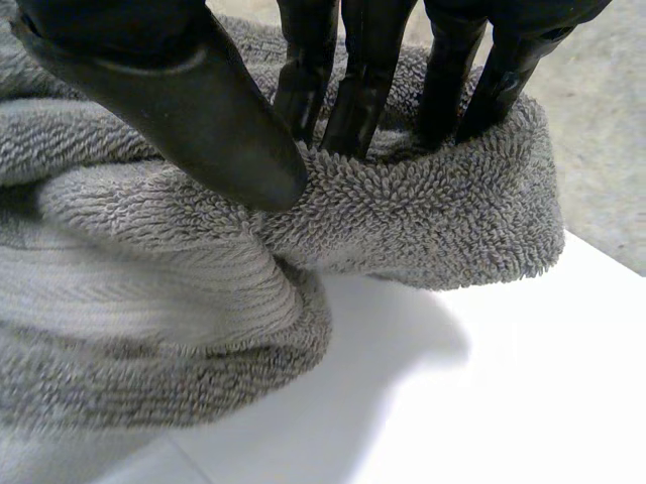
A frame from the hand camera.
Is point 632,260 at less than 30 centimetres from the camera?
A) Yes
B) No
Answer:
B
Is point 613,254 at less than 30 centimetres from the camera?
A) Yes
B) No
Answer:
B
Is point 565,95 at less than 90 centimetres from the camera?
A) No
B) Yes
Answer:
B
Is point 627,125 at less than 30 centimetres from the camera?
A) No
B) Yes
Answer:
A
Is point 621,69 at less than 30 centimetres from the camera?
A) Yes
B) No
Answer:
B
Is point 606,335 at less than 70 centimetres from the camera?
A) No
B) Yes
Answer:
B
